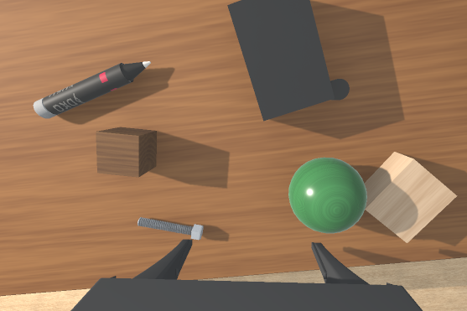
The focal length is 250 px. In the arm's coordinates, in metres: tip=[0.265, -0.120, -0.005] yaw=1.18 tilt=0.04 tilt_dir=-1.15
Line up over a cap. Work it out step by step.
Cap: pixel (339, 89)
Going straight down, the gripper lands at: (254, 205)
Gap right in the picture ~ 0.064 m
Gap up in the picture ~ 0.103 m
Picture right, in the arm's axes = (cos(yaw), sin(yaw)) = (cos(1.18), sin(1.18)) = (0.381, 0.925)
Picture up, in the arm's axes = (-sin(yaw), cos(yaw)) = (-0.925, 0.381)
Move = gap right * picture right + gap up * picture up = 0.064 * (0.381, 0.925) + 0.103 * (-0.925, 0.381) = (-0.071, 0.098) m
Target = tip + move = (0.265, -0.120) + (-0.071, 0.098) = (0.194, -0.022) m
Length of the move = sqrt((-0.071)**2 + 0.098**2) = 0.121 m
Lined up already (within 0.02 m)? 0.121 >= 0.02, so no
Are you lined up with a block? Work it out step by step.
Block: pixel (405, 195)
Going straight down, the gripper lands at: (254, 205)
Gap right in the picture ~ 0.115 m
Gap up in the picture ~ 0.025 m
Picture right, in the arm's axes = (cos(yaw), sin(yaw)) = (cos(1.18), sin(1.18)) = (0.381, 0.925)
Picture up, in the arm's axes = (-sin(yaw), cos(yaw)) = (-0.925, 0.381)
Move = gap right * picture right + gap up * picture up = 0.115 * (0.381, 0.925) + 0.025 * (-0.925, 0.381) = (0.021, 0.116) m
Target = tip + move = (0.265, -0.120) + (0.021, 0.116) = (0.286, -0.004) m
Length of the move = sqrt(0.021**2 + 0.116**2) = 0.118 m
Lined up (within 0.02 m)? 0.118 >= 0.02, so no
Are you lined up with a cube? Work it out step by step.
Cube: pixel (126, 151)
Going straight down, the gripper lands at: (254, 205)
Gap right in the picture ~ -0.096 m
Gap up in the picture ~ 0.055 m
Picture right, in the arm's axes = (cos(yaw), sin(yaw)) = (cos(1.18), sin(1.18)) = (0.381, 0.925)
Picture up, in the arm's axes = (-sin(yaw), cos(yaw)) = (-0.925, 0.381)
Move = gap right * picture right + gap up * picture up = -0.096 * (0.381, 0.925) + 0.055 * (-0.925, 0.381) = (-0.087, -0.068) m
Target = tip + move = (0.265, -0.120) + (-0.087, -0.068) = (0.178, -0.188) m
Length of the move = sqrt((-0.087)**2 + (-0.068)**2) = 0.110 m
Lined up (within 0.02 m)? 0.110 >= 0.02, so no
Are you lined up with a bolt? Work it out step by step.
Bolt: pixel (173, 226)
Going straight down, the gripper lands at: (254, 205)
Gap right in the picture ~ -0.072 m
Gap up in the picture ~ -0.019 m
Picture right, in the arm's axes = (cos(yaw), sin(yaw)) = (cos(1.18), sin(1.18)) = (0.381, 0.925)
Picture up, in the arm's axes = (-sin(yaw), cos(yaw)) = (-0.925, 0.381)
Move = gap right * picture right + gap up * picture up = -0.072 * (0.381, 0.925) + (-0.019) * (-0.925, 0.381) = (-0.010, -0.074) m
Target = tip + move = (0.265, -0.120) + (-0.010, -0.074) = (0.255, -0.194) m
Length of the move = sqrt((-0.010)**2 + (-0.074)**2) = 0.075 m
Lined up (within 0.02 m)? 0.075 >= 0.02, so no
